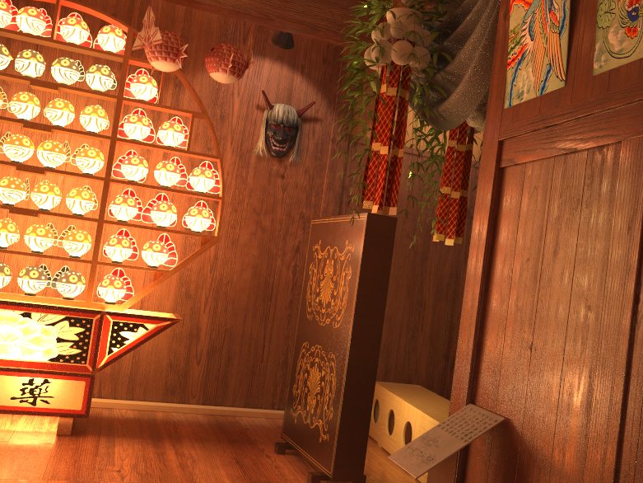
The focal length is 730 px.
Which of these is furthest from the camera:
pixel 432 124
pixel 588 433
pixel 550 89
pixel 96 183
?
pixel 96 183

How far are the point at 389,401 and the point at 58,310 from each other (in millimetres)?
1834

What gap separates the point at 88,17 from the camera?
457cm

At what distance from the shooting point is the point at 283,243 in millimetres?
4861

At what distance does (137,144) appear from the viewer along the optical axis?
4027 millimetres

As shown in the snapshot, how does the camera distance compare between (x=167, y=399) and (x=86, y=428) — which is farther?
(x=167, y=399)

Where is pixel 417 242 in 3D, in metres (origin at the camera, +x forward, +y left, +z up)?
(5.11, -0.68, -0.01)

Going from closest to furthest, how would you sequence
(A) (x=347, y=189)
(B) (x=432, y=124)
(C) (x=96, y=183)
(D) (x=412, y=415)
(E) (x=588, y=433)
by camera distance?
1. (E) (x=588, y=433)
2. (B) (x=432, y=124)
3. (D) (x=412, y=415)
4. (C) (x=96, y=183)
5. (A) (x=347, y=189)

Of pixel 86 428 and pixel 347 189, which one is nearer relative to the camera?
pixel 86 428

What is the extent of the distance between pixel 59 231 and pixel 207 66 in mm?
1416

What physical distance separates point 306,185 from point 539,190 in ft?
8.94

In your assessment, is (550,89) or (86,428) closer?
(550,89)

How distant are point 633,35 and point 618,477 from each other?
3.82 ft

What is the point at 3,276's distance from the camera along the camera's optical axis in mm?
3851

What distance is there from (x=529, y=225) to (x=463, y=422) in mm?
700

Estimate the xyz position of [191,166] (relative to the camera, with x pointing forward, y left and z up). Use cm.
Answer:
(472, 81, 48)

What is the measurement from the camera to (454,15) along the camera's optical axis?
328 centimetres

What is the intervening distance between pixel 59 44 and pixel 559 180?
284 cm

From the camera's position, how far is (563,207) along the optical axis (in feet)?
7.09

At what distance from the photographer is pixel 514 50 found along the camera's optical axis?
8.33 feet

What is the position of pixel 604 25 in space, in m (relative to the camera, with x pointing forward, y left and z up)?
(2.03, -0.81, 0.62)

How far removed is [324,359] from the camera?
11.5 ft

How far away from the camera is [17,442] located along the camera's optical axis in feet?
11.5
